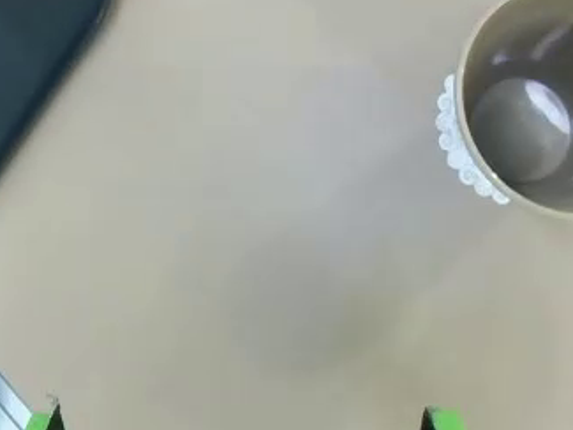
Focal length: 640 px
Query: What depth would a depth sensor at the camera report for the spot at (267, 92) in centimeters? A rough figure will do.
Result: 40
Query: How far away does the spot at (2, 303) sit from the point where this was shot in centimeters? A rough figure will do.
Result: 45
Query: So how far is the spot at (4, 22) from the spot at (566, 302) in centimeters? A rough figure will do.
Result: 44
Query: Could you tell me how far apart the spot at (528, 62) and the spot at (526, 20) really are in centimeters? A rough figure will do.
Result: 9
